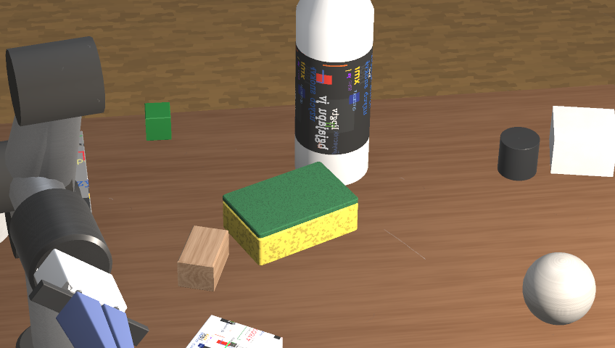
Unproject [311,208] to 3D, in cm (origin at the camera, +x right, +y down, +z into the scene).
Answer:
(0.4, 3.3, 172.9)

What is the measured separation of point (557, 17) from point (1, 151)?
219.5 cm

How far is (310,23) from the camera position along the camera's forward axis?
1722 millimetres

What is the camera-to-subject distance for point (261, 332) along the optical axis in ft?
5.256

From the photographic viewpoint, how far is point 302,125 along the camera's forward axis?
5.904 ft

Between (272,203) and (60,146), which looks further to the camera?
(272,203)

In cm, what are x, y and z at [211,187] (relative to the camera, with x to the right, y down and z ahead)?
(-9.7, 1.4, 182.2)

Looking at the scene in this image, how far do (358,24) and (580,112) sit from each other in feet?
0.938

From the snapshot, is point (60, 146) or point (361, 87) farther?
point (361, 87)

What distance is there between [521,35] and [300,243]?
1743mm

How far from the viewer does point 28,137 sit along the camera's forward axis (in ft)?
4.336

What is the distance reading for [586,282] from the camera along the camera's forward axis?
1.623m

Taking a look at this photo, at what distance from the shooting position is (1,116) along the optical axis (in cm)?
315.9

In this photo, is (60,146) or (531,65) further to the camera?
(531,65)

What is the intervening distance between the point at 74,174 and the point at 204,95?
1.822m

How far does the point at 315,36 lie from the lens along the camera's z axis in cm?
172.5

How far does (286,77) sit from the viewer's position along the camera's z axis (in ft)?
10.724
